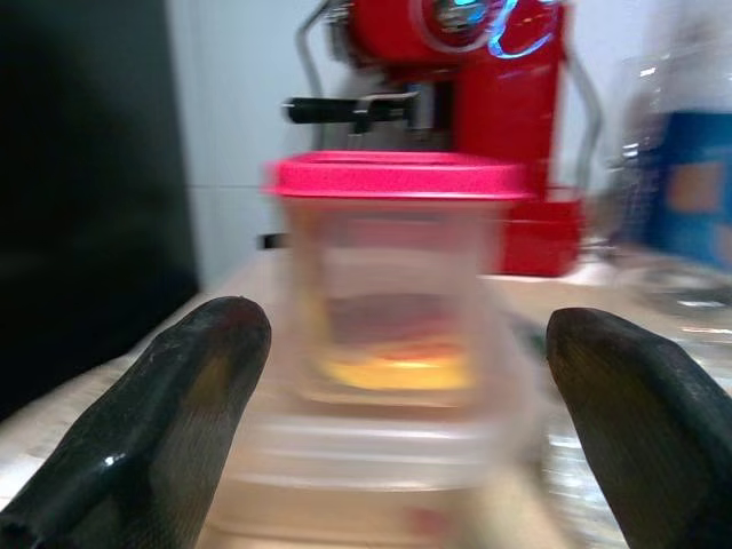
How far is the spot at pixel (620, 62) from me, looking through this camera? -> 495 mm
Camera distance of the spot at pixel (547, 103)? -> 399 mm
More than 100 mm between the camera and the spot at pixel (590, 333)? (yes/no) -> No
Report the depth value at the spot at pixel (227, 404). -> 80 mm
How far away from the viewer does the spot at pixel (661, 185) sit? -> 471 mm
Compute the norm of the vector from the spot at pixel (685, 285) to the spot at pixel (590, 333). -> 360 mm
